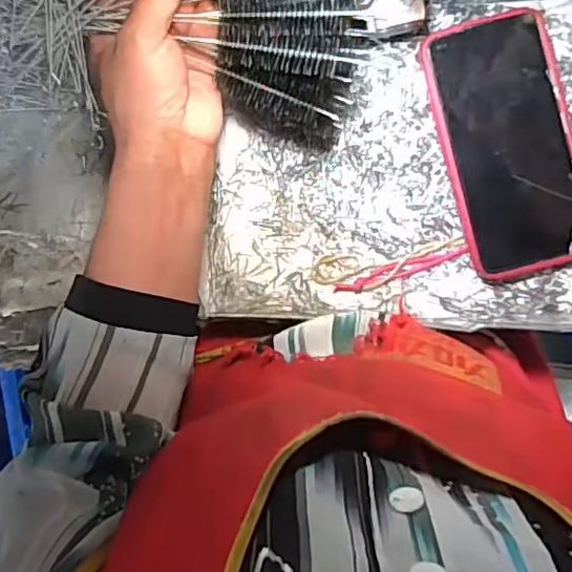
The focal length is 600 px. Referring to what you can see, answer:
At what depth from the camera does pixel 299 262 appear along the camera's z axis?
1.402 ft

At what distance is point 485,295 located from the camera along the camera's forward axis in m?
0.433

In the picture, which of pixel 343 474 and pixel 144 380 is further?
pixel 144 380

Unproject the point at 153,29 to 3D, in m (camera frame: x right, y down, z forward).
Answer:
(-0.066, -0.130, 0.286)

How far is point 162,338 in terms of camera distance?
1.080ft

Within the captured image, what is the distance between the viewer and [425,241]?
425mm

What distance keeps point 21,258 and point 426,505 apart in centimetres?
31.7

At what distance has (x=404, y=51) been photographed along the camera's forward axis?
0.391 metres

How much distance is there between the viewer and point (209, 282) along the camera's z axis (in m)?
0.427

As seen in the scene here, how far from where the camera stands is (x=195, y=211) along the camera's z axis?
0.325 meters

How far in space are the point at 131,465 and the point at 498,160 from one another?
0.285 m

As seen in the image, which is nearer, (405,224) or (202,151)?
(202,151)

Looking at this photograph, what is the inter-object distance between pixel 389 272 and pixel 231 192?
12.0 centimetres

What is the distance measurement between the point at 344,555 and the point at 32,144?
34.5cm

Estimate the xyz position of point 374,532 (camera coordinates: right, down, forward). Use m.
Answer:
(0.030, 0.089, 0.245)

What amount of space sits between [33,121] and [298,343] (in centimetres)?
25.2

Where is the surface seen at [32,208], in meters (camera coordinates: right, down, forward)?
(-0.191, -0.058, 0.428)

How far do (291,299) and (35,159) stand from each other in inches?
8.50

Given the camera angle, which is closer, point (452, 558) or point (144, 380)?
point (452, 558)

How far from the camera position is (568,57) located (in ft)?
1.356

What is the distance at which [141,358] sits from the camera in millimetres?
324

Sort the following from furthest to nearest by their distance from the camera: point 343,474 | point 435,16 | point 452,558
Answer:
1. point 435,16
2. point 343,474
3. point 452,558

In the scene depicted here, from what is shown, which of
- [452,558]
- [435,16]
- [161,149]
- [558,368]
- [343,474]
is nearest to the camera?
[452,558]
